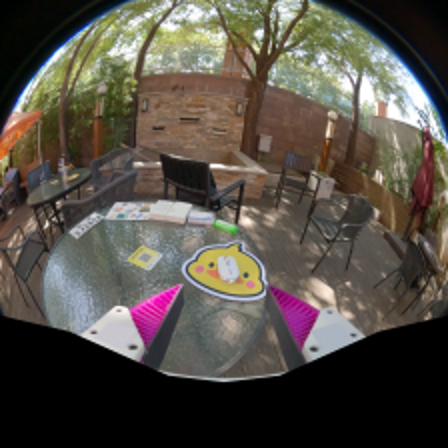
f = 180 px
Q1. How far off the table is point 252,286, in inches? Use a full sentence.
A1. Point 252,286 is 0 in above the table.

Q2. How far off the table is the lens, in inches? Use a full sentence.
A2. The camera is 15 in above the table.

